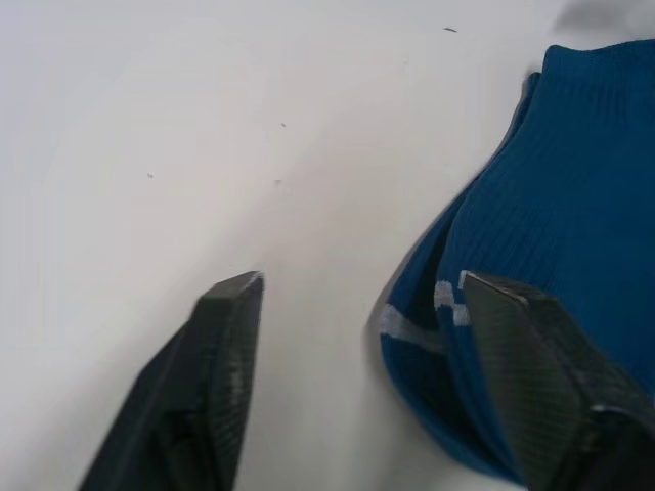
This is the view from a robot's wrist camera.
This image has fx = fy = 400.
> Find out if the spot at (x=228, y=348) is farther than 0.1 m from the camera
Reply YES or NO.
NO
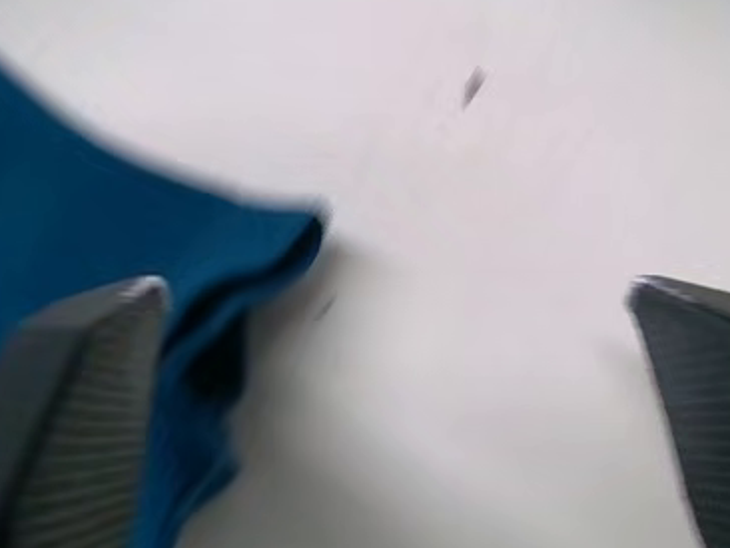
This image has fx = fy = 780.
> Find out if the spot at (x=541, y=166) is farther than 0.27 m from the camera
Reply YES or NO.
NO
